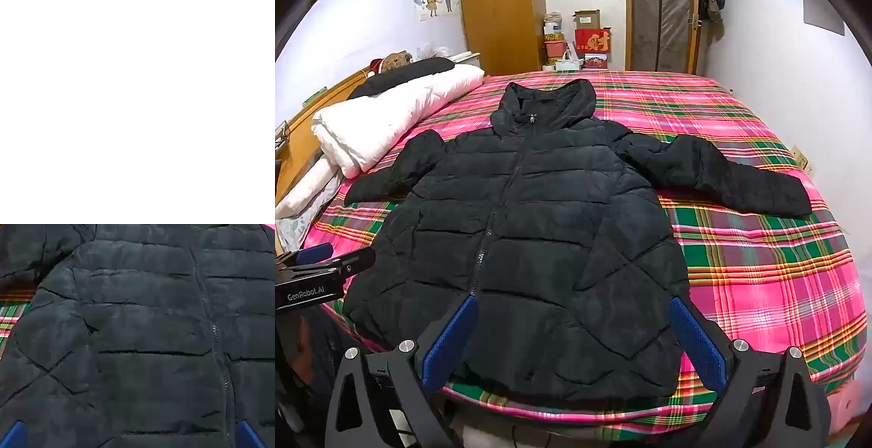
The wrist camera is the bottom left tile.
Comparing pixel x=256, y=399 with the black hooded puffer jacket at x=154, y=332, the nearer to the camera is pixel x=256, y=399.
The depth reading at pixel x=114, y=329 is 28.4cm.
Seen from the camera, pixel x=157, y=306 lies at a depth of 31.3cm.
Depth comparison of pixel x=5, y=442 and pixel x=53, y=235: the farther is pixel x=53, y=235.
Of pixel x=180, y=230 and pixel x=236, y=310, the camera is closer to pixel x=236, y=310.
